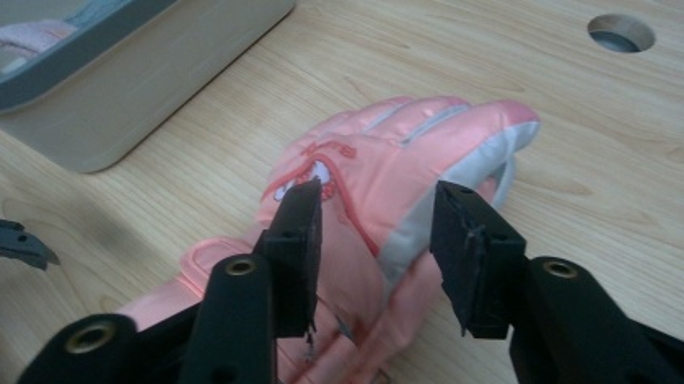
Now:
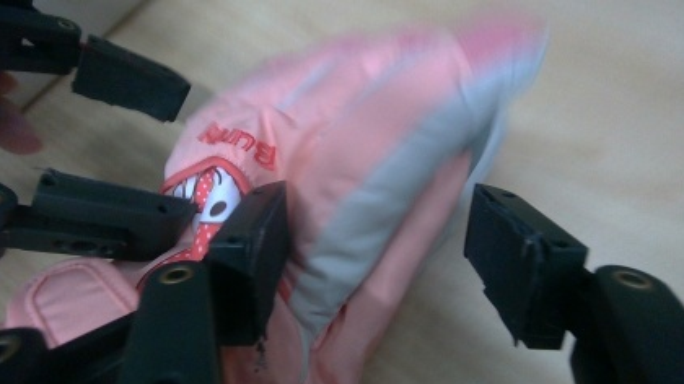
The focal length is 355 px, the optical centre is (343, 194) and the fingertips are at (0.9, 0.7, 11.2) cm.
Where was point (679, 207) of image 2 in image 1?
[648, 233]
